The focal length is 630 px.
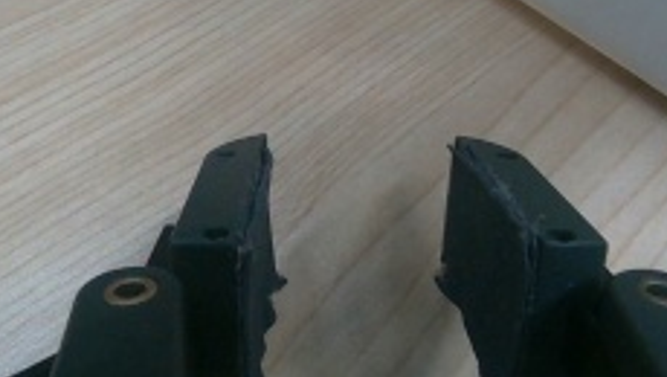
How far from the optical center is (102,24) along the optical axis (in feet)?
0.472

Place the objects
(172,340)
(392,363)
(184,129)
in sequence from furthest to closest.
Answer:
(184,129), (392,363), (172,340)

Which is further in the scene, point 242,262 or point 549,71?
point 549,71

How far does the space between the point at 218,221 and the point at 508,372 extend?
0.039 metres

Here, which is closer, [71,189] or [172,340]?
[172,340]

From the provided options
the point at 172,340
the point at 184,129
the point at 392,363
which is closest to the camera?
the point at 172,340

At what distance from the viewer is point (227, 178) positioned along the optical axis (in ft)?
0.282

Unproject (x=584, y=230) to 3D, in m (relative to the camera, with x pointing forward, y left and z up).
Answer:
(0.074, -0.029, -0.005)

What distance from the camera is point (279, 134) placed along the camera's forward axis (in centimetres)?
12.9

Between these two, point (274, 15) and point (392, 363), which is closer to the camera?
point (392, 363)

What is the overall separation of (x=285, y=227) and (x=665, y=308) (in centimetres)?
6.8

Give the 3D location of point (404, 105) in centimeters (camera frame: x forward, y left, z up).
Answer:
(13.3, -1.5, 1.7)

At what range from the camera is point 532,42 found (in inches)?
5.62

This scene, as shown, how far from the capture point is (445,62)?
13.9 centimetres

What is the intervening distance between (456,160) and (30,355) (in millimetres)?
78

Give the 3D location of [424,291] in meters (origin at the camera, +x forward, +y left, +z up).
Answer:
(0.113, -0.016, -0.018)

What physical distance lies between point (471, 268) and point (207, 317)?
0.038m

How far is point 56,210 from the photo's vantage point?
120 mm

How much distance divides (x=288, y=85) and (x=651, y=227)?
76 millimetres

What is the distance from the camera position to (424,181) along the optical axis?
124mm

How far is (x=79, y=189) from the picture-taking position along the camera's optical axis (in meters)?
0.122

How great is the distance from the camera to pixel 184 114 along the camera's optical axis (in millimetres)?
131
